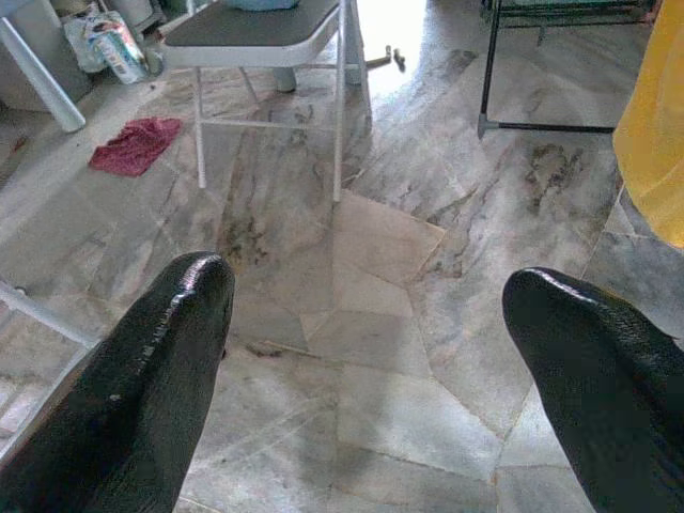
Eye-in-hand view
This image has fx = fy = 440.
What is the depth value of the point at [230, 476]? Around 762 mm.
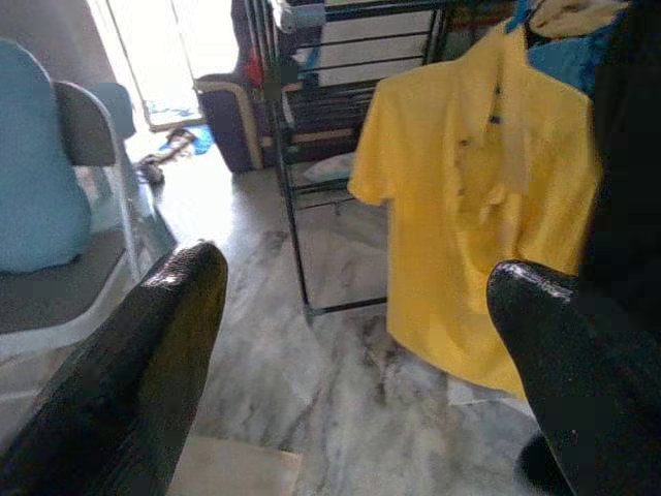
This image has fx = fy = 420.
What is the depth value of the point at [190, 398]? Around 78 mm.
